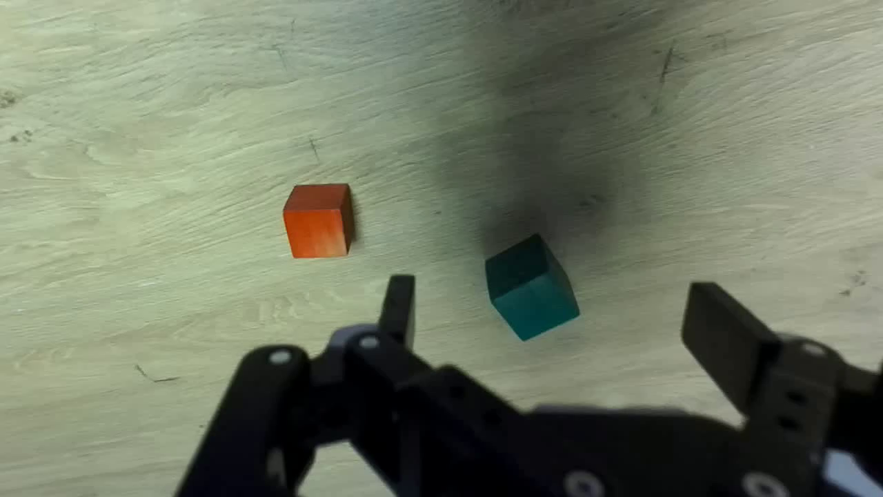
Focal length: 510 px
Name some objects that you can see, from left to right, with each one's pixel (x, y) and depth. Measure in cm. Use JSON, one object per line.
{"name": "orange cube", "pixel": [319, 221], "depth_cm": 33.9}
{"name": "teal cube", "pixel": [528, 286], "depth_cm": 35.4}

